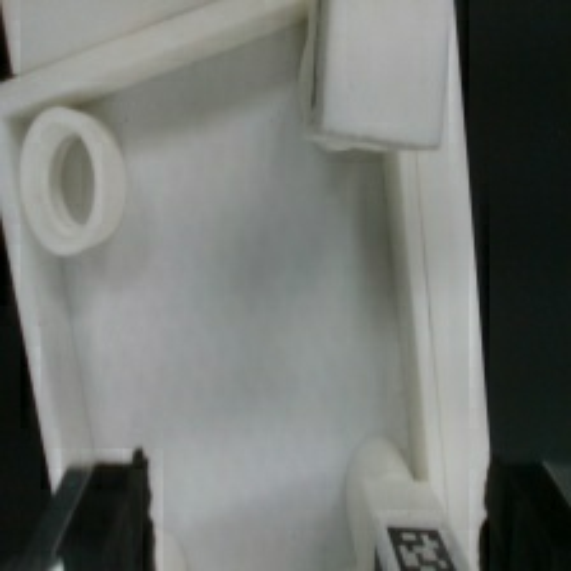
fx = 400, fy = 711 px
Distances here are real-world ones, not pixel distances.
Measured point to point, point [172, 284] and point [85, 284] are 0.039 meters apart.
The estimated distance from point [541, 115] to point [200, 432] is 0.186 meters.
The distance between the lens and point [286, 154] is 0.187 meters.
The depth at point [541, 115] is 0.193 meters.
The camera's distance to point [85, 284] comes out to 0.187 meters.
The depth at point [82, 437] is 0.186 meters.
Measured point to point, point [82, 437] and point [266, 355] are 0.087 meters apart.
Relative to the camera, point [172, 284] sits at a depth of 0.190 meters.
